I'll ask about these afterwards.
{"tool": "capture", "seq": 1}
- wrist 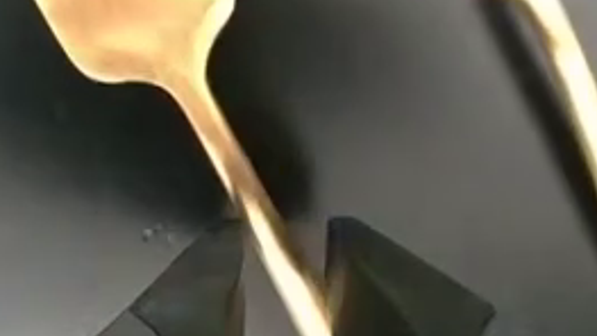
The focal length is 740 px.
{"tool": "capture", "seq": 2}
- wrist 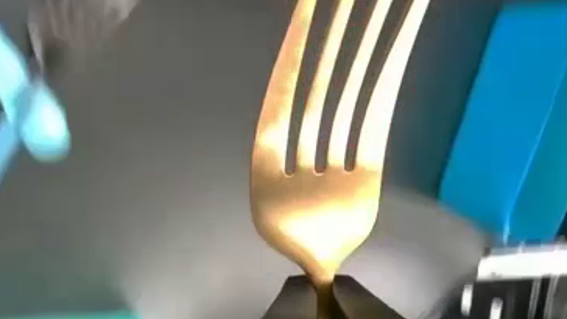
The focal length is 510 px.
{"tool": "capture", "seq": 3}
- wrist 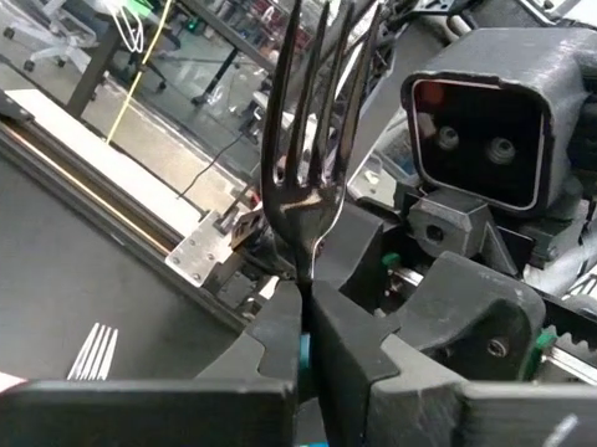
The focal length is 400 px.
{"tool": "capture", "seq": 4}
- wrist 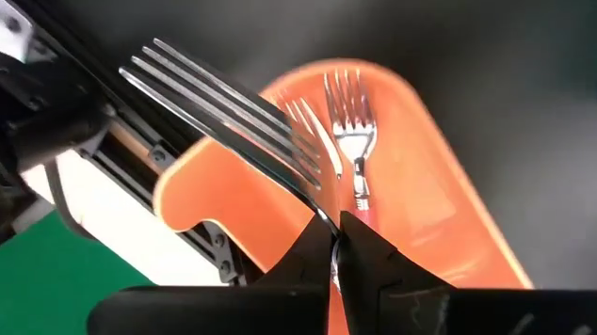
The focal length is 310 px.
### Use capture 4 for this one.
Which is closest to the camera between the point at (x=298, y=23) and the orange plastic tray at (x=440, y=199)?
Looks like the point at (x=298, y=23).

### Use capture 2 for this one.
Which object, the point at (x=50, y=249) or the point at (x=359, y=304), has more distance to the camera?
The point at (x=50, y=249) sits farther back.

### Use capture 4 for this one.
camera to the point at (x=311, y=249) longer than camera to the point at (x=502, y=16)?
no

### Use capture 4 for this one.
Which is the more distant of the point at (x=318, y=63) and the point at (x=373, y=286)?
The point at (x=318, y=63) is farther.

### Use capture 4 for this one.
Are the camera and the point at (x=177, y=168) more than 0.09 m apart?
yes

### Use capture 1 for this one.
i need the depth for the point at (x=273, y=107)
0.111 m from the camera.

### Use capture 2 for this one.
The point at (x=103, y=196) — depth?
Close to 0.226 m.

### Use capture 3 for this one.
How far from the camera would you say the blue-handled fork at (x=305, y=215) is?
Around 0.104 m.

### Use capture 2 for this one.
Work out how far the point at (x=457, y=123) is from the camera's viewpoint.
Depth: 0.415 m.

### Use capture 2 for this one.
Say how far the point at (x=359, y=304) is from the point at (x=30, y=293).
They're about 0.181 m apart.

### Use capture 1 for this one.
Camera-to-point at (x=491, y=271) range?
Roughly 0.138 m from the viewpoint.

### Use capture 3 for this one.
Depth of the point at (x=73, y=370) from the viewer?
The depth is 0.284 m.

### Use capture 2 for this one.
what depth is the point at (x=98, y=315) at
0.240 m from the camera.

